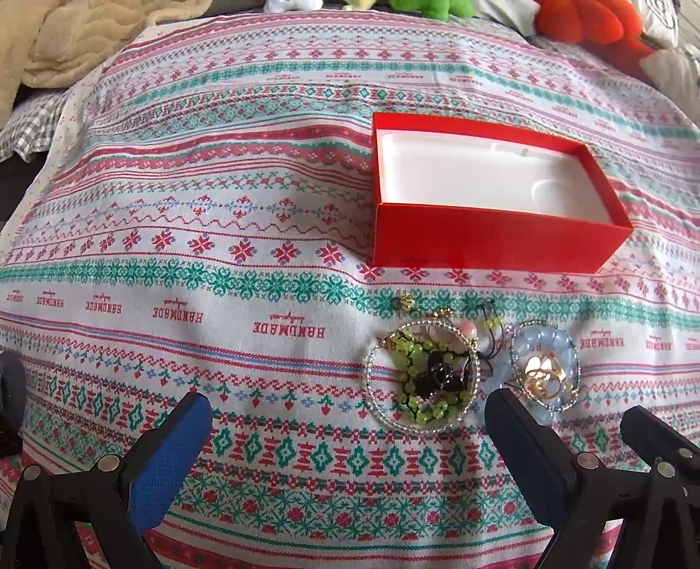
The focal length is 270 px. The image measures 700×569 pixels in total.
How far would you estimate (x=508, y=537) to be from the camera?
0.403ft

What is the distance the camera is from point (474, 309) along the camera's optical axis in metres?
0.189

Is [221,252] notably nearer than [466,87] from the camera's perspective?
Yes

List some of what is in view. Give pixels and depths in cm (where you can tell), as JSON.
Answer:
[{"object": "cloth", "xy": [262, 262], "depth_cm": 19.7}, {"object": "red box", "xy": [494, 238], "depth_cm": 18.0}, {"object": "clear bead ring", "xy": [422, 376]}, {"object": "blue bracelet", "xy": [545, 365]}]

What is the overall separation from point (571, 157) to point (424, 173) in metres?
0.143

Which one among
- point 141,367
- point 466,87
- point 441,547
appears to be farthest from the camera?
point 466,87

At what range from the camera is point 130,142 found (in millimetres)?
274

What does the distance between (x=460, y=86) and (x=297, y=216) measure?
0.269 metres

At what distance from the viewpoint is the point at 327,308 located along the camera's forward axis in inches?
7.34

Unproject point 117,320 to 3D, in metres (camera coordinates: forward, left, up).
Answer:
(0.183, 0.165, -0.019)

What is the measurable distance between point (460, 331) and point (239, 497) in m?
0.156

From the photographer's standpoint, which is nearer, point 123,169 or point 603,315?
point 603,315

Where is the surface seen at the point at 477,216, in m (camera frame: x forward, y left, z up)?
(0.164, -0.070, 0.043)

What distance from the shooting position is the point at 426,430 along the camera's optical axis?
0.158 metres

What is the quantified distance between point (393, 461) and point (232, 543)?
0.100 metres

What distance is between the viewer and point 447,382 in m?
0.169

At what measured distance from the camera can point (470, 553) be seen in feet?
0.392

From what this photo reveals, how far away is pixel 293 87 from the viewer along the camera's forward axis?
0.920 feet
